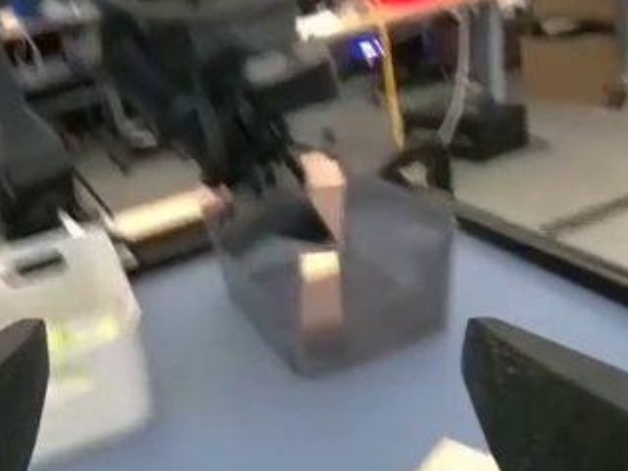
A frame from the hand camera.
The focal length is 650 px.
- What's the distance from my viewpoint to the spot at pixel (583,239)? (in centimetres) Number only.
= 234.9
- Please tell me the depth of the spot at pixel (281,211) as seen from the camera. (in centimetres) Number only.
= 40.0
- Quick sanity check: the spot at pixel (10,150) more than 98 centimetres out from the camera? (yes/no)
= no
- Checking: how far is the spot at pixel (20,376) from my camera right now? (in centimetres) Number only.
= 8.6
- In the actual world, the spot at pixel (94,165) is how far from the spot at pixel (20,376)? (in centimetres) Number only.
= 384.4
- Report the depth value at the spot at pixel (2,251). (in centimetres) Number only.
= 52.2
